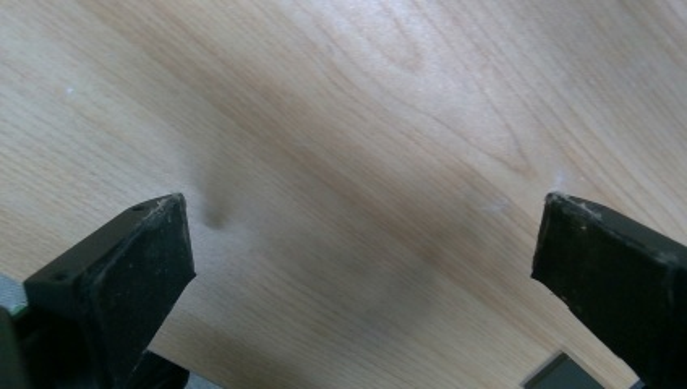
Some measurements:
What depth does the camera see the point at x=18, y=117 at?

9.4 cm.

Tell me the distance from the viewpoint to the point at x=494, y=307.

Maybe 12.4 cm.

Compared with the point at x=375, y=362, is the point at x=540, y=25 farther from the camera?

No.

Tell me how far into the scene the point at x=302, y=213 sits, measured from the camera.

Roughly 10.8 cm.

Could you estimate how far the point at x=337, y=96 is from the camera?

Roughly 9.9 cm from the viewpoint.

